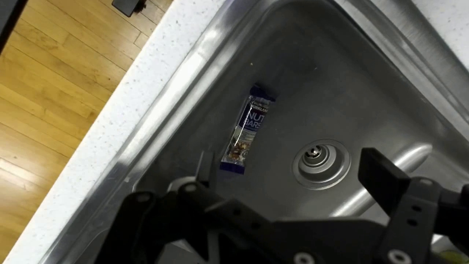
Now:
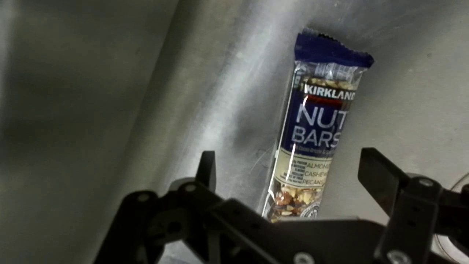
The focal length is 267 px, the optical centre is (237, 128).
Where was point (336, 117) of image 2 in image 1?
[260, 117]
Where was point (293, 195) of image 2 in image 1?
[239, 145]
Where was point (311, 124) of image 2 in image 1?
[251, 118]
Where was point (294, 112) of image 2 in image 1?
[246, 113]
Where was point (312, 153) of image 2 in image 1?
[250, 129]
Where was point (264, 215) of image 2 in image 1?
[226, 152]
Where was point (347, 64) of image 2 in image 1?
[267, 99]
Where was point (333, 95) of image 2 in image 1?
[260, 109]
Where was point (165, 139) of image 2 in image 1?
[192, 115]
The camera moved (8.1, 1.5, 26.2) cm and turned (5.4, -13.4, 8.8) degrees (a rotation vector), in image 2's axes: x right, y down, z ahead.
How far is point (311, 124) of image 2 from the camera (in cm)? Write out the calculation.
Match in image 1: (251, 118)
Lens distortion: small
Without the rotation = (251, 118) rotated by (-5.4, 13.4, -8.8) degrees = (316, 136)
Disparity in y = 136 - 124 = 12 px
Pixels from centre = 136 - 128 = 8 px
Depth = (focal length * move down - pixels from centre * move ahead) / disparity = (267 * 1.5 - 8 * 26.2) / 12 = (400.5 - 209.6) / 12 = 190.9 / 12 = 15.9 cm
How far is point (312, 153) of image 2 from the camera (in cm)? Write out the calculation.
Match in image 1: (250, 129)
Lens distortion: small
Without the rotation = (250, 129) rotated by (-5.4, 13.4, -8.8) degrees = (317, 148)
Disparity in x = 317 - 312 = 5 px, too small to triangulate
Estimated depth ~ 17.1 cm
